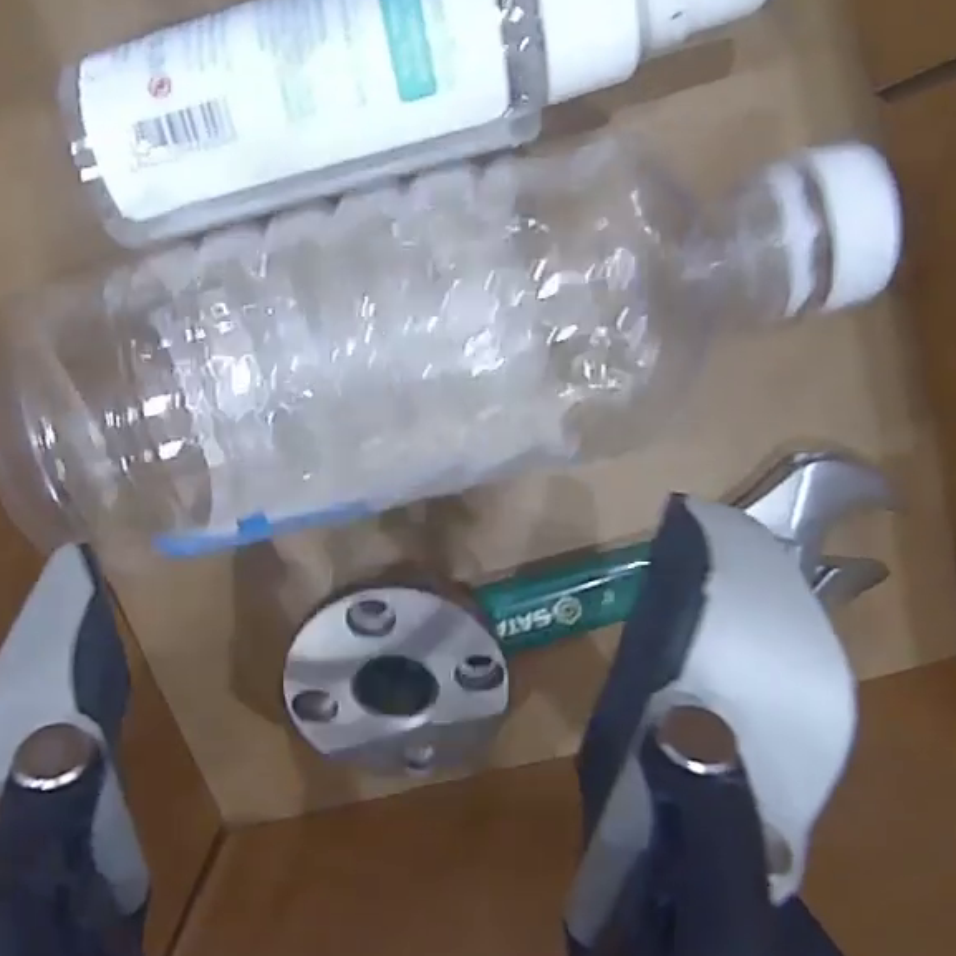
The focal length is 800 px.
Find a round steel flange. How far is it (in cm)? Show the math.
Location: (393, 686)
Endpoints: (284, 679), (509, 679)
Size in pixels = 509 - 284 = 225 px
Real size ≈ 5.6 cm
Distance from the camera = focal length × real size / size in pixels = 800 × 5.6 / 225 = 19.9 cm
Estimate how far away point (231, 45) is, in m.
0.149
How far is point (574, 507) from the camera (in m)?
0.209
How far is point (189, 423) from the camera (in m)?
0.153
